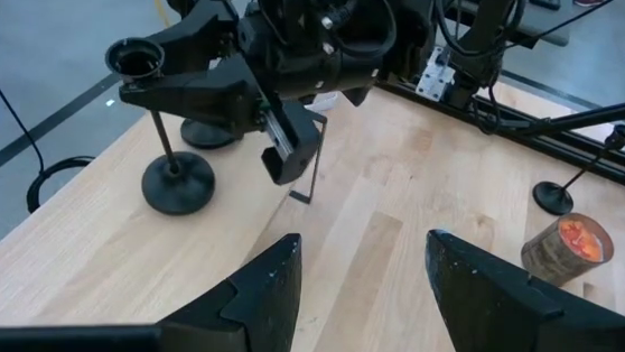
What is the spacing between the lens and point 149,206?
362mm

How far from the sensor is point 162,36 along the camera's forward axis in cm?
24.2

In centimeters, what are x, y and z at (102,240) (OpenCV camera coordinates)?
(-19.0, 5.9, 33.4)

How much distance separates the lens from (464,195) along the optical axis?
0.605 meters

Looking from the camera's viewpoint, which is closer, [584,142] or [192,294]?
[192,294]

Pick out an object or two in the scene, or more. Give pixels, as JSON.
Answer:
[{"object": "held holder", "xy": [159, 132]}]

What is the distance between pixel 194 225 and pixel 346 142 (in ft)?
1.179

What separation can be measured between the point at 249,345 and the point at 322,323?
0.424 meters

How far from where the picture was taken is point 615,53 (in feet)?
8.647

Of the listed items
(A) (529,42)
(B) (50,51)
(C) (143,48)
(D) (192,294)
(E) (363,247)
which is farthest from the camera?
(B) (50,51)

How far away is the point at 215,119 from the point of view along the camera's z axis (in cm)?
25.4

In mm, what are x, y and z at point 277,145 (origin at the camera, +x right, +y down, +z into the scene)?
(-23, -20, 242)

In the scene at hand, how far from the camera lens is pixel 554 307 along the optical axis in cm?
5.9

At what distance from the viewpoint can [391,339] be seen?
0.450 m

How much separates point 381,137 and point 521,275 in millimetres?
606

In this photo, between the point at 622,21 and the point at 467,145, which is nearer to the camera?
the point at 467,145

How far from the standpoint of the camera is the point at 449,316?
0.089 metres

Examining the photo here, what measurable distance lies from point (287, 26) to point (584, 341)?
228 mm
